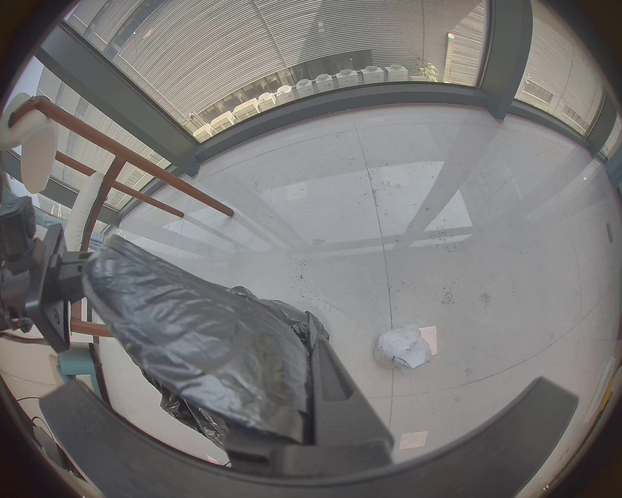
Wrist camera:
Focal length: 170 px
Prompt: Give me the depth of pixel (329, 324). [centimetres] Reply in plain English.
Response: Pixel (329, 324) appears at a camera distance of 37.7 centimetres.

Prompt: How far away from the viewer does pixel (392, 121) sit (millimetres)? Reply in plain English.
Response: Looking through the camera, pixel (392, 121) is about 440 millimetres away.

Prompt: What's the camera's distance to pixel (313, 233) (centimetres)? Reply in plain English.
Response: From the viewpoint of this photo, pixel (313, 233) is 43.4 centimetres away.

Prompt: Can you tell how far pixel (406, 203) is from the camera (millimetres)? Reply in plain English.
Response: In this image, the depth of pixel (406, 203) is roughly 378 millimetres.

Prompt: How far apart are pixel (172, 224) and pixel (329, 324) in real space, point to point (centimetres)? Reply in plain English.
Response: The distance from pixel (172, 224) to pixel (329, 324) is 81.8 centimetres.

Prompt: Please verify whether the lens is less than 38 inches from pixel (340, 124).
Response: Yes

